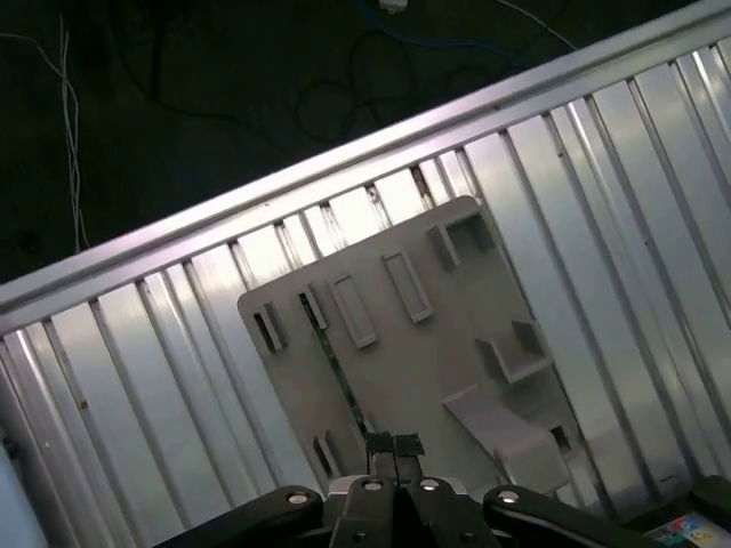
Operator: Tell me the distance between the camera and the surface at [296, 171]. [cm]
Robot: 36.4 cm
Operator: Can you tell if the surface at [382, 266] is more than 22 cm away from the camera?
Robot: yes
Operator: What is the depth value of the surface at [555, 139] (cm)?
Robot: 37.8 cm
Operator: is the surface at [78, 145] more distant from the lens than the surface at [651, 118]
Robot: yes
Operator: Tell me the distance between the surface at [153, 26] and the surface at [382, 266]. [cm]
Robot: 120.1 cm
Operator: The surface at [153, 26] is further than the surface at [138, 331] by how much (cm)?
Robot: 82.4 cm
